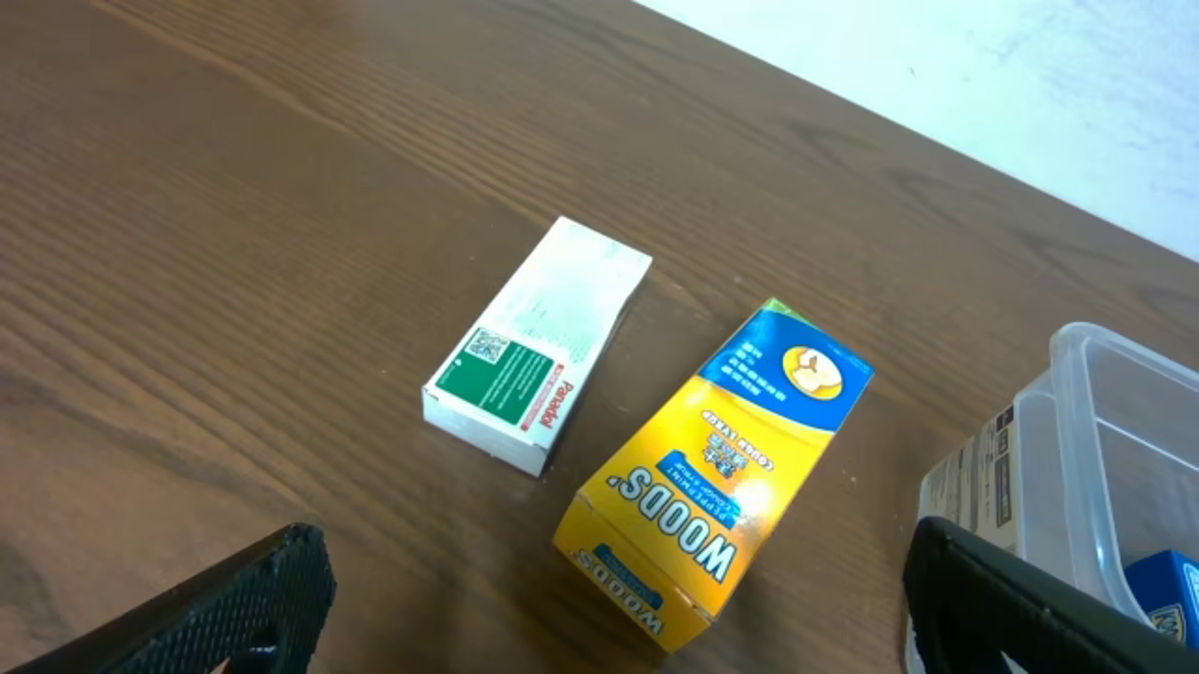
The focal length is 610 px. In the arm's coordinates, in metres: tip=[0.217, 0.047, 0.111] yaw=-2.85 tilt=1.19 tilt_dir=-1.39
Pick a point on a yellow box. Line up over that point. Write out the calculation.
Yellow box: pixel (677, 512)
Going straight down, the gripper lands: below the picture
Offset right in the picture ≈ 0.048 m
Offset up in the picture ≈ 0.050 m
Picture right, in the arm's axes = (cos(yaw), sin(yaw)) = (cos(-2.85), sin(-2.85)) = (-0.958, -0.287)
Picture up, in the arm's axes = (-sin(yaw), cos(yaw)) = (0.287, -0.958)
Move = offset right * picture right + offset up * picture up = 0.048 * (-0.958, -0.287) + 0.050 * (0.287, -0.958) = (-0.032, -0.062) m
New position = tip + move = (0.217, 0.047) + (-0.032, -0.062) = (0.185, -0.015) m
Distance to move = sqrt((-0.032)^2 + (-0.062)^2) = 0.070 m
Lined up before the move (within 0.02 m)? 0.070 >= 0.02, so no
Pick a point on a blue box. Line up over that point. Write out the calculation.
Blue box: pixel (1164, 577)
Going straight down, the gripper lands: below the picture
Offset right in the picture ≈ 0.257 m
Offset up in the picture ≈ 0.049 m
Picture right, in the arm's axes = (cos(yaw), sin(yaw)) = (cos(-2.85), sin(-2.85)) = (-0.958, -0.287)
Picture up, in the arm's axes = (-sin(yaw), cos(yaw)) = (0.287, -0.958)
Move = offset right * picture right + offset up * picture up = 0.257 * (-0.958, -0.287) + 0.049 * (0.287, -0.958) = (-0.232, -0.121) m
New position = tip + move = (0.217, 0.047) + (-0.232, -0.121) = (-0.015, -0.074) m
Distance to move = sqrt((-0.232)^2 + (-0.121)^2) = 0.262 m
Lined up before the move (within 0.02 m)? 0.262 >= 0.02, so no
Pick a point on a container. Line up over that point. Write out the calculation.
Container: pixel (1072, 478)
Going straight down, the gripper lands: below the picture
Offset right in the picture ≈ 0.153 m
Offset up in the picture ≈ 0.049 m
Picture right, in the arm's axes = (cos(yaw), sin(yaw)) = (cos(-2.85), sin(-2.85)) = (-0.958, -0.287)
Picture up, in the arm's axes = (-sin(yaw), cos(yaw)) = (0.287, -0.958)
Move = offset right * picture right + offset up * picture up = 0.153 * (-0.958, -0.287) + 0.049 * (0.287, -0.958) = (-0.133, -0.091) m
New position = tip + move = (0.217, 0.047) + (-0.133, -0.091) = (0.084, -0.044) m
Distance to move = sqrt((-0.133)^2 + (-0.091)^2) = 0.161 m
Lined up before the move (within 0.02 m)? 0.161 >= 0.02, so no
